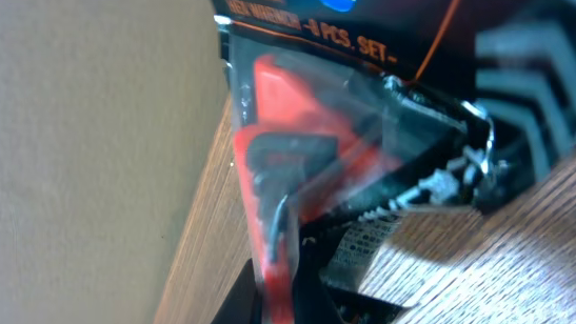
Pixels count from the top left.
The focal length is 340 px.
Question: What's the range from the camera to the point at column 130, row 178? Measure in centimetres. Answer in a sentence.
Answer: The point at column 130, row 178 sits 27.0 centimetres from the camera.

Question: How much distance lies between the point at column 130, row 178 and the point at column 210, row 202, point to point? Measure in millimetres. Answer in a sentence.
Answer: The point at column 130, row 178 and the point at column 210, row 202 are 66 millimetres apart.

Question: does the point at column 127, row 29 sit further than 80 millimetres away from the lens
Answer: yes

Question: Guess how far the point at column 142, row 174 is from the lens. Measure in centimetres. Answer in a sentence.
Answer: From the viewpoint of this photo, the point at column 142, row 174 is 27.5 centimetres away.

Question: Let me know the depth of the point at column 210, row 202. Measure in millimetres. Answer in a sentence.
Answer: The range from the camera to the point at column 210, row 202 is 284 millimetres.

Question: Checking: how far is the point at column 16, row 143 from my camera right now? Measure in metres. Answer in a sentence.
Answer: From the lens, the point at column 16, row 143 is about 0.203 metres away.

